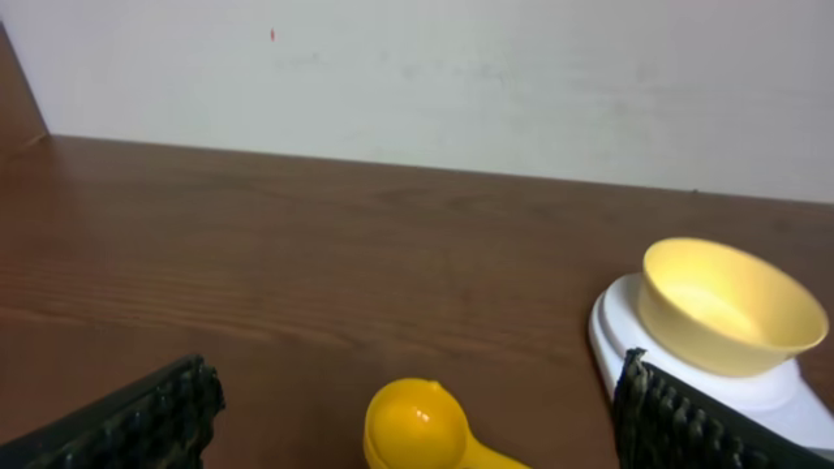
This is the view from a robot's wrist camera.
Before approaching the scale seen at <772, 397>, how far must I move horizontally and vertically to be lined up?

Right: 24.4 cm, down: 15.8 cm.

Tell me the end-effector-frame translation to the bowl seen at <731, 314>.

Right: 25.4 cm, down: 13.7 cm, forward: 20.9 cm.

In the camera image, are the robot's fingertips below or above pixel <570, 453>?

Above.

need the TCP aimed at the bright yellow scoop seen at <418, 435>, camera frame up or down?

Down.

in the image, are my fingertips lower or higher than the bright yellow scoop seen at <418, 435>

Higher.

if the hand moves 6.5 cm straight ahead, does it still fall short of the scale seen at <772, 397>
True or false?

True.

